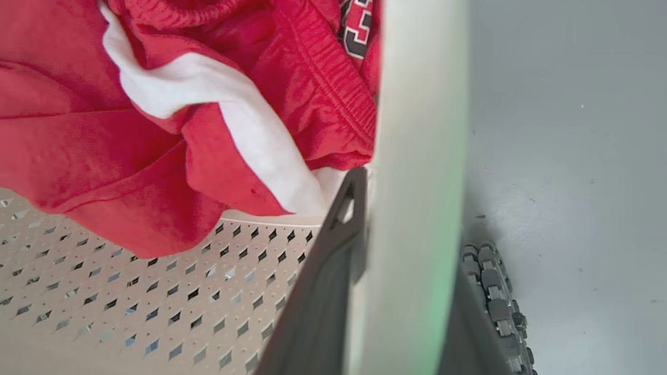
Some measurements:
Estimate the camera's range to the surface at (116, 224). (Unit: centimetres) 17.8 cm
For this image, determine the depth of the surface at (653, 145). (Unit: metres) 0.378 m
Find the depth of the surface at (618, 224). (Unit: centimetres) 42.9 cm
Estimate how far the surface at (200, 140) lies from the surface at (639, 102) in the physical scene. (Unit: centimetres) 46.8 cm
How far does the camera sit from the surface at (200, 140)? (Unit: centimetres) 16.5 cm
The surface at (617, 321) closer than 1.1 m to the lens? yes
